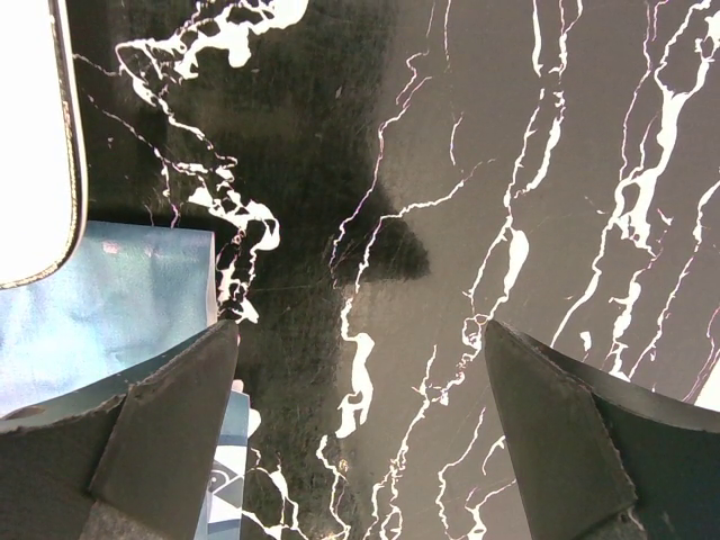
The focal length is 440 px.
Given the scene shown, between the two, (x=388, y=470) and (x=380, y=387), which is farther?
(x=388, y=470)

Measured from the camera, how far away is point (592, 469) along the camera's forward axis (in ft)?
0.264

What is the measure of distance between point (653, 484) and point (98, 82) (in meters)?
0.152

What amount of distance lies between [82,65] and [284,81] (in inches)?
2.10

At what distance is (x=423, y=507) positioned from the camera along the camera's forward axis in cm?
22.7

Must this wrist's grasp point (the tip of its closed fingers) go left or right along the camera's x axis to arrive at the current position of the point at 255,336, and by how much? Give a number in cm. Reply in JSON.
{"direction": "left", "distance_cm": 3.8}

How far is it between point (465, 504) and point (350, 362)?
0.120m

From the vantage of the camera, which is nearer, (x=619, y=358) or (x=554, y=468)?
(x=554, y=468)

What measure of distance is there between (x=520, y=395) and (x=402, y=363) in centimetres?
7.3

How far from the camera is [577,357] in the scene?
21.0 centimetres

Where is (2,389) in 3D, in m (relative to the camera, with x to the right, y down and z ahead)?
(-0.121, 0.038, 0.146)

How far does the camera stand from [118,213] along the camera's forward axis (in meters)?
0.134

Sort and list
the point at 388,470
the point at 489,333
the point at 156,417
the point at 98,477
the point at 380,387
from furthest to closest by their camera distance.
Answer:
the point at 388,470 → the point at 380,387 → the point at 489,333 → the point at 156,417 → the point at 98,477

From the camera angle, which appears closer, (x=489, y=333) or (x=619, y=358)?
(x=489, y=333)

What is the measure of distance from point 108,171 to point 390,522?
0.673 ft

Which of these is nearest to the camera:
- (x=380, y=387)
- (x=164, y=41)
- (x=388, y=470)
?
(x=164, y=41)

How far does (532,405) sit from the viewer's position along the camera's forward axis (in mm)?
108

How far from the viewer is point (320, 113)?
0.137 meters

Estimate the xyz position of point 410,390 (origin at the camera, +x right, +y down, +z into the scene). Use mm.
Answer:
(20, 51, 192)

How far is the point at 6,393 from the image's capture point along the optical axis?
5.76 inches

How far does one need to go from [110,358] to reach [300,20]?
124 millimetres

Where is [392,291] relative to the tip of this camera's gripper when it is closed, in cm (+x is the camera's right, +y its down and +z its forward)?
(1.2, -1.3, 2.0)

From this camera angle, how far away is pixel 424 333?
0.181m

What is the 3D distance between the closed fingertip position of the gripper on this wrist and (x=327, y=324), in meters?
0.022

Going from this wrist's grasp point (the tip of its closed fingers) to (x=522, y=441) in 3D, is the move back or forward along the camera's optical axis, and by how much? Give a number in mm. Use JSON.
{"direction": "back", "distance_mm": 34}

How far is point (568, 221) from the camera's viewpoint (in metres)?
0.177

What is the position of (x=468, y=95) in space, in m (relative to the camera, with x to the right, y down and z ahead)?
(0.035, -0.060, 0.146)
